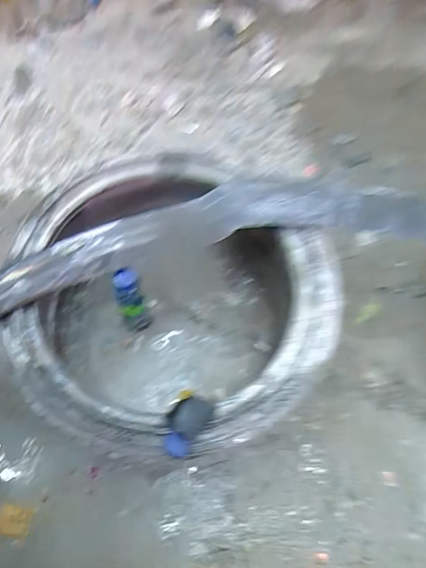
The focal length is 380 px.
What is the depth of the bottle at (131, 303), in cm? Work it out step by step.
Endpoints: (120, 269), (140, 331)
Actual span ~ 13.1 cm
Apparent span = sqrt((140 - 120)**2 + (331 - 269)**2) = 65 px
Depth = focal length * actual span / apparent span = 380 * 13.1 / 65 = 76.6 cm
